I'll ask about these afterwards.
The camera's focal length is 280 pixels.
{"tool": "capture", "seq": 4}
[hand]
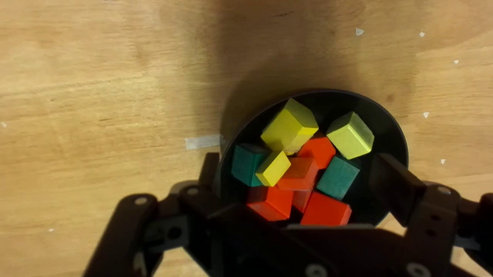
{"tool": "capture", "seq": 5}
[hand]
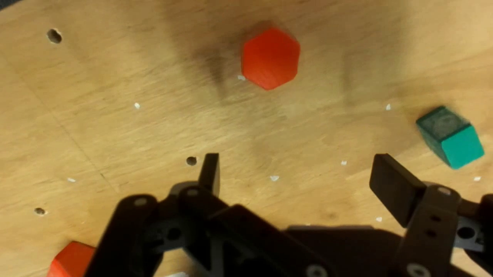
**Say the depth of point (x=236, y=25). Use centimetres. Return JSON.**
{"estimate_cm": 19.2}

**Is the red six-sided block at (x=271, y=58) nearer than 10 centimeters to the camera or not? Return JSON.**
{"estimate": false}

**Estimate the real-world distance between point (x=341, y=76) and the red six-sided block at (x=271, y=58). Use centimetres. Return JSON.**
{"estimate_cm": 6.8}

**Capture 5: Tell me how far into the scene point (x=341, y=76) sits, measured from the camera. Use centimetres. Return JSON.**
{"estimate_cm": 21.4}

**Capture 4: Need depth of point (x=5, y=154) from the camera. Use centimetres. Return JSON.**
{"estimate_cm": 28.2}

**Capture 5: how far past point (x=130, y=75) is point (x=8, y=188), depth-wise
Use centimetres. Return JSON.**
{"estimate_cm": 4.9}

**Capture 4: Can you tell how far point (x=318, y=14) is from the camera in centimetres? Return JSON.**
{"estimate_cm": 25.6}

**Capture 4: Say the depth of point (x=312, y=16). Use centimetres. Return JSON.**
{"estimate_cm": 25.6}

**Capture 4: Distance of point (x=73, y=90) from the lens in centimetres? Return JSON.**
{"estimate_cm": 26.3}

